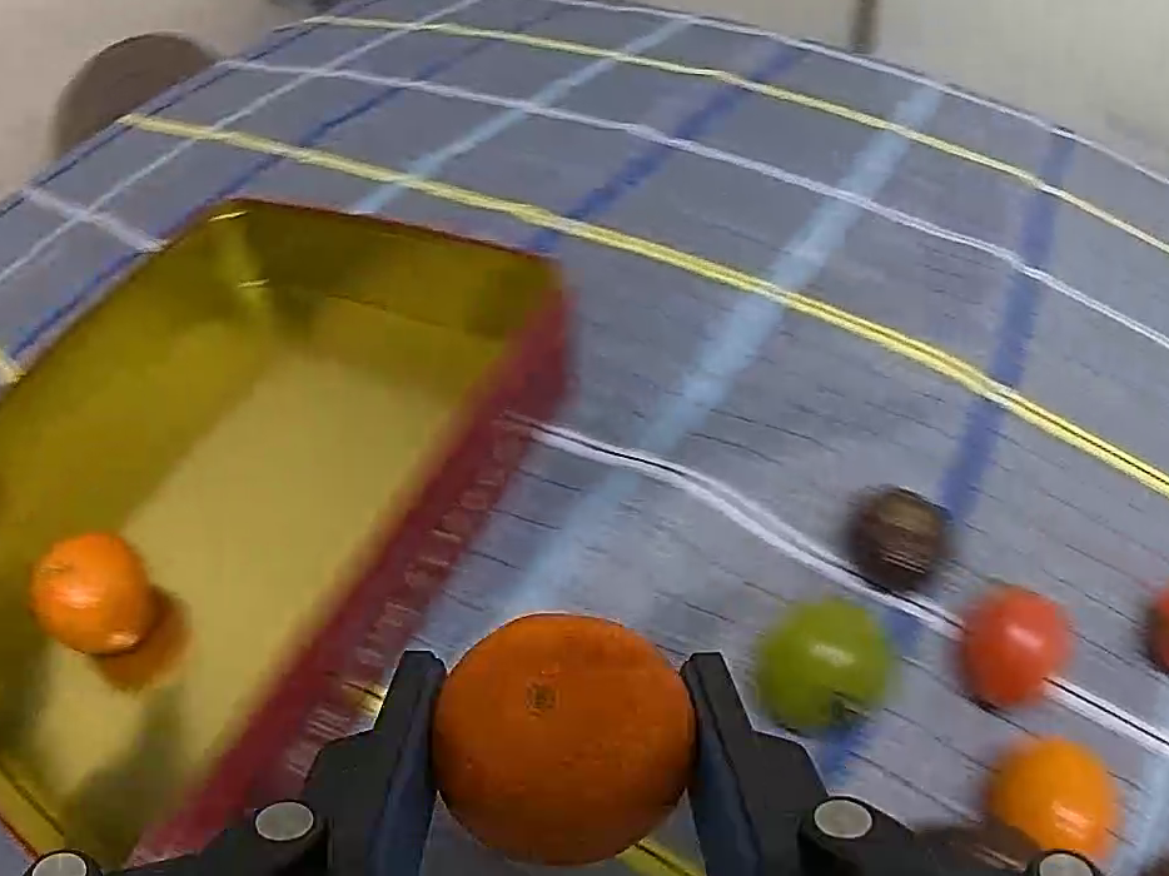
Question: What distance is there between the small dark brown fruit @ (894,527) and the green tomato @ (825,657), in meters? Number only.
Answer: 0.056

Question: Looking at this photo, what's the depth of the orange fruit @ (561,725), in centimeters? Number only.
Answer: 9.6

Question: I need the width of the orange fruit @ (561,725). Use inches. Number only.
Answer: 1.4

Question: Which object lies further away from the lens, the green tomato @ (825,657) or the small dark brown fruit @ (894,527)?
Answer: small dark brown fruit

